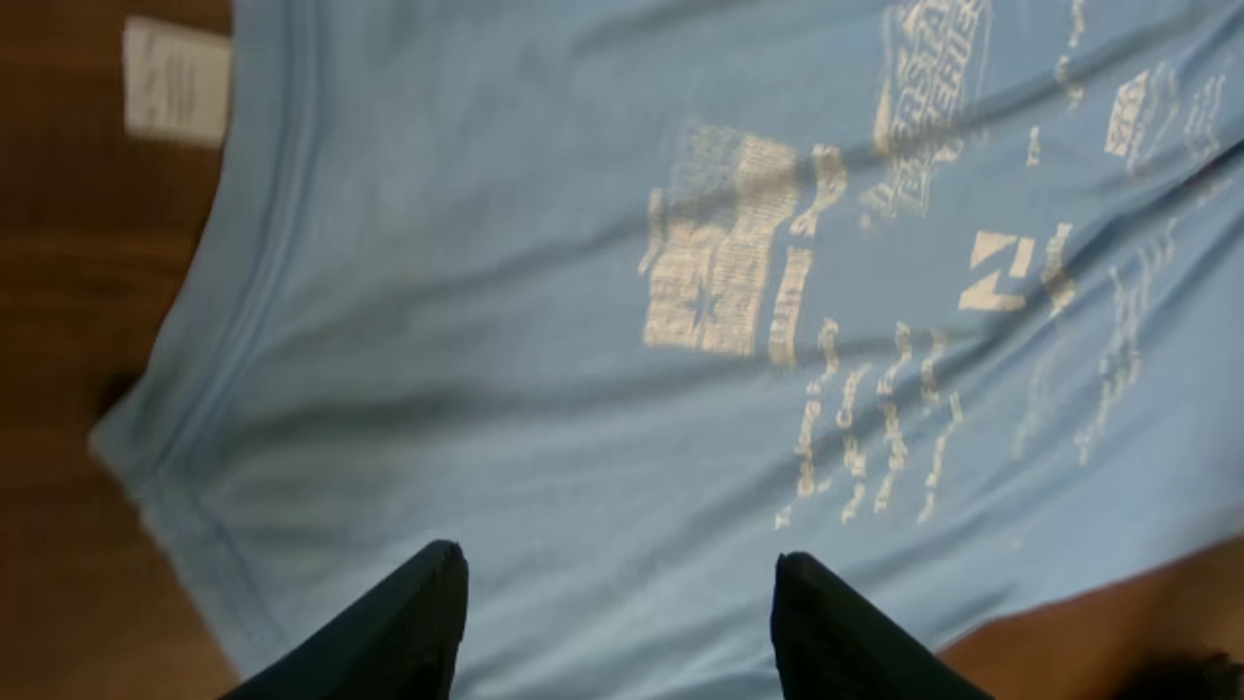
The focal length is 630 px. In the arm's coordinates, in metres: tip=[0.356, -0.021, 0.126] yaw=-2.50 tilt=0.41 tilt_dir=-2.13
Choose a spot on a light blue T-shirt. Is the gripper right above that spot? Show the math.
Light blue T-shirt: pixel (696, 284)
Where the gripper would land: (471, 337)
Offset right in the image: about 0.085 m
Offset up in the image: about 0.012 m
Image right, in the arm's axes = (cos(yaw), sin(yaw)) = (cos(-2.50), sin(-2.50)) = (-0.801, -0.598)
Image up, in the arm's axes = (-sin(yaw), cos(yaw)) = (0.598, -0.801)
Move = offset right * image right + offset up * image up = 0.085 * (-0.801, -0.598) + 0.012 * (0.598, -0.801) = (-0.061, -0.060) m
Goal = tip + move = (0.356, -0.021) + (-0.061, -0.060) = (0.295, -0.081) m
Length of the move = sqrt((-0.061)^2 + (-0.060)^2) = 0.086 m
Lined up (within 0.02 m)? 0.086 >= 0.02, so no
